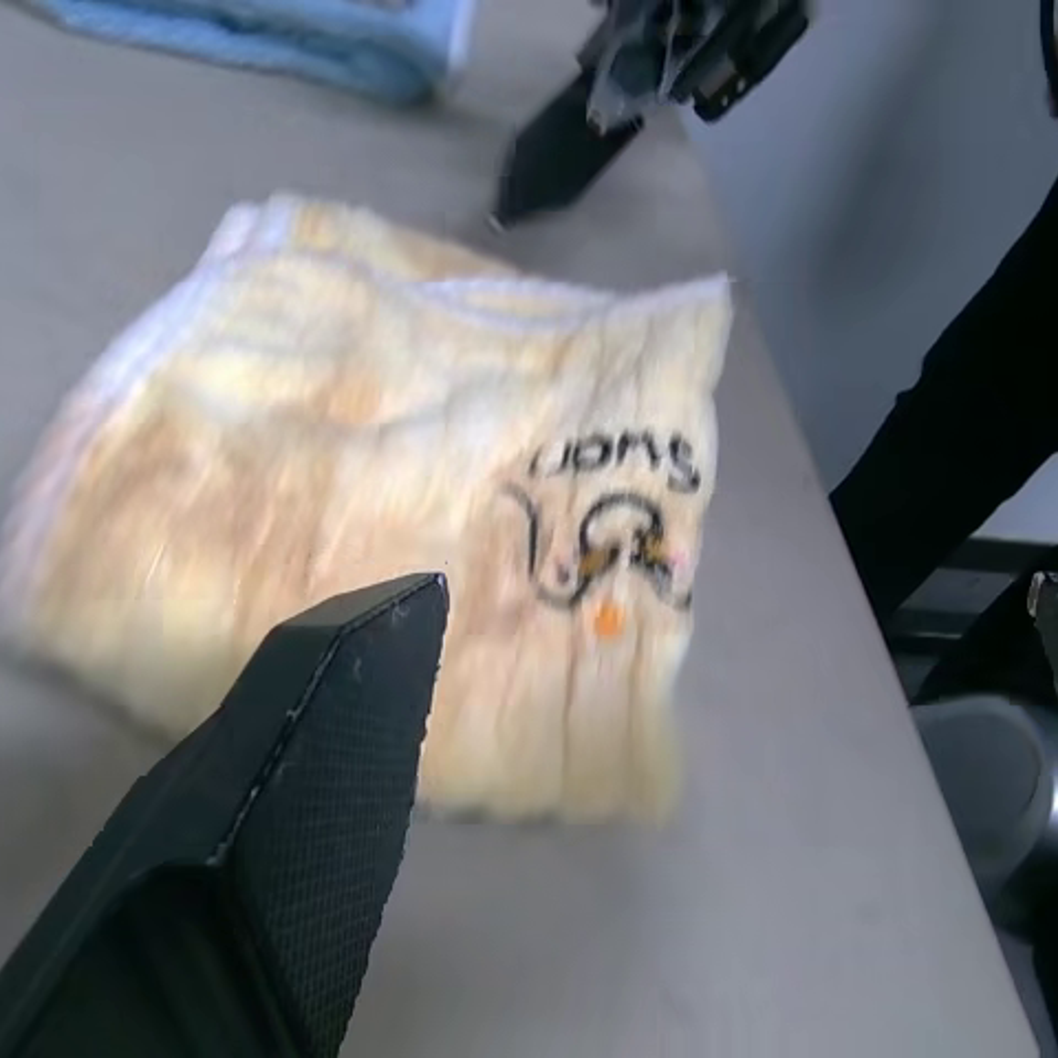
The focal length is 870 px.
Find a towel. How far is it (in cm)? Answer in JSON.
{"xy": [355, 406], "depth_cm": 18.7}
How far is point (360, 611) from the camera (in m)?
0.08
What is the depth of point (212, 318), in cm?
18.1
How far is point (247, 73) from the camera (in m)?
0.36
